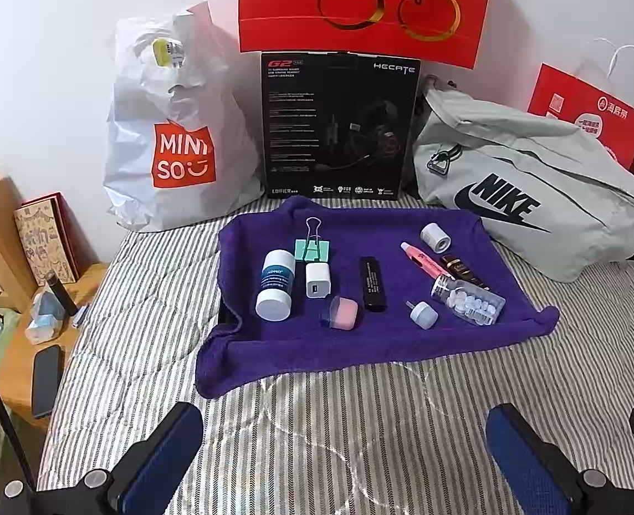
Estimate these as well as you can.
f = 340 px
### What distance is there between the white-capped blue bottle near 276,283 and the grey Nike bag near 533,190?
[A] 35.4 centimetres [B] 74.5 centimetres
[A] 35.4 centimetres

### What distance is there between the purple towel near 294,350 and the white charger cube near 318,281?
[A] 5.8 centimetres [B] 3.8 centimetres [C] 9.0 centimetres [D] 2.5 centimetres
[C] 9.0 centimetres

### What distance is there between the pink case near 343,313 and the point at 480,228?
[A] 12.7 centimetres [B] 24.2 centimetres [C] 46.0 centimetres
[B] 24.2 centimetres

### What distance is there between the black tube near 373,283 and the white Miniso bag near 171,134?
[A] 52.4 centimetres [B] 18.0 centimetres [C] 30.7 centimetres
[C] 30.7 centimetres

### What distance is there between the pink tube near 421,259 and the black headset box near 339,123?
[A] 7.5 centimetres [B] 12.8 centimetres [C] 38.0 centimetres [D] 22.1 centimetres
[D] 22.1 centimetres

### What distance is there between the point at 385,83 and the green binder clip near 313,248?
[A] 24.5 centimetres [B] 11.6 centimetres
[A] 24.5 centimetres

